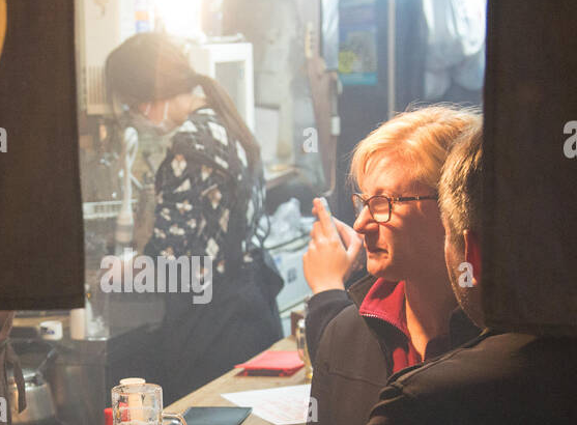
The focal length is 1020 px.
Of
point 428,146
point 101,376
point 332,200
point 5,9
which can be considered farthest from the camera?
point 101,376

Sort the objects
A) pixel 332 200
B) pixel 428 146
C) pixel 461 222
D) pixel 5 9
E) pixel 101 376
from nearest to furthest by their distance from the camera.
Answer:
1. pixel 5 9
2. pixel 461 222
3. pixel 428 146
4. pixel 332 200
5. pixel 101 376

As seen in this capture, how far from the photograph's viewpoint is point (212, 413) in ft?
13.3

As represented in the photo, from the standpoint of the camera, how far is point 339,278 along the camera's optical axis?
11.3ft

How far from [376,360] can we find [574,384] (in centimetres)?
89

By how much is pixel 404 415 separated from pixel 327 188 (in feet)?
20.0

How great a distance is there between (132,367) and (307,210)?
2198 millimetres

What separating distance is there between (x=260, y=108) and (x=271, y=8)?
74cm

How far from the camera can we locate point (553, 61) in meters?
1.96

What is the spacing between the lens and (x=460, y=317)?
2.62 meters

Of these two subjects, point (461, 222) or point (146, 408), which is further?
point (146, 408)

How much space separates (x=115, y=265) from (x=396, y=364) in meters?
3.30

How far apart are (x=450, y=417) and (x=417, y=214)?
0.89m

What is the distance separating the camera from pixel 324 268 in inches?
136

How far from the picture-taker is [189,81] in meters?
5.39

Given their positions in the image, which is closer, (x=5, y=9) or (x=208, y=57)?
(x=5, y=9)

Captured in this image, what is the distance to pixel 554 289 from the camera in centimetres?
194

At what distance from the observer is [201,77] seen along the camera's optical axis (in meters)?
5.37

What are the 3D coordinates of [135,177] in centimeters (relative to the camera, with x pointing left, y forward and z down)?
(93, 622, -21)

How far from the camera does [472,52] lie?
669cm

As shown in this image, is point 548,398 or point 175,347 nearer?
point 548,398

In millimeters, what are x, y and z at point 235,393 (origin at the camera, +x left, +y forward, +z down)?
(232, 4517, 805)

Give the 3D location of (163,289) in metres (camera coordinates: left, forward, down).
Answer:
(0.68, 5.50, 0.42)
